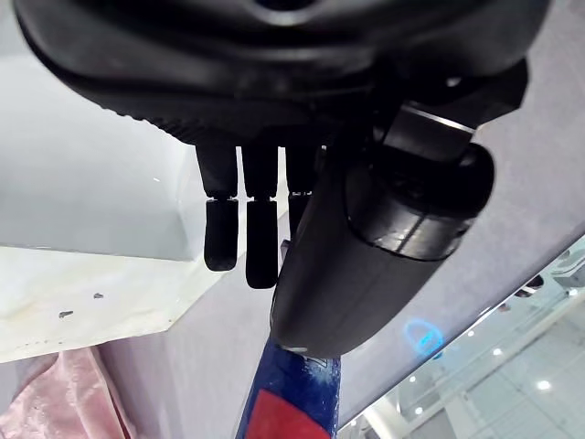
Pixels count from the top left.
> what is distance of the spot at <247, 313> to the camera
21 in.
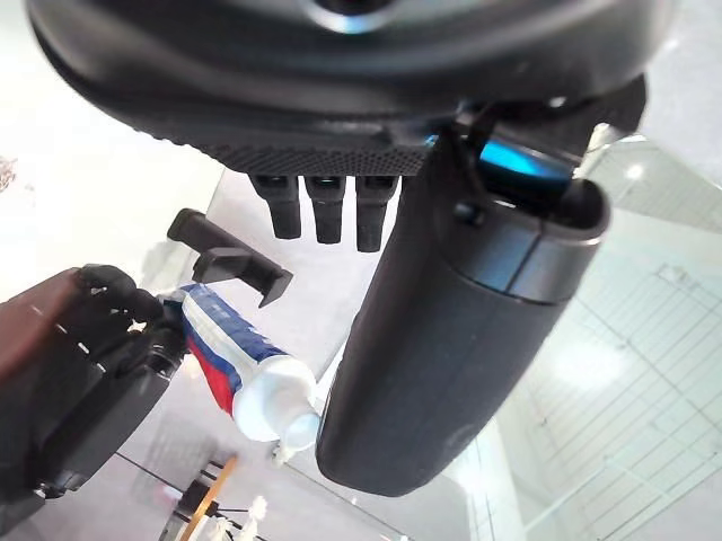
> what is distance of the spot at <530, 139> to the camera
2 in.
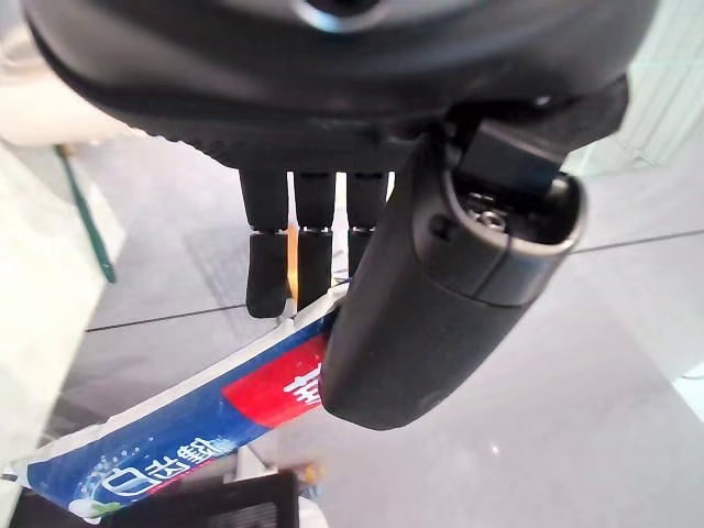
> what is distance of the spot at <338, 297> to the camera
5 in.
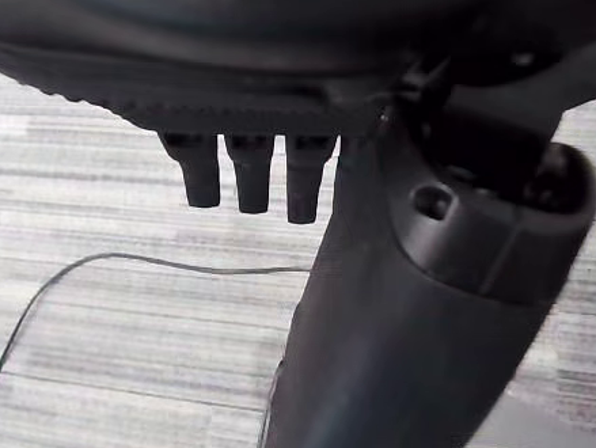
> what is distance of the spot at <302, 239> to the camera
27 in.
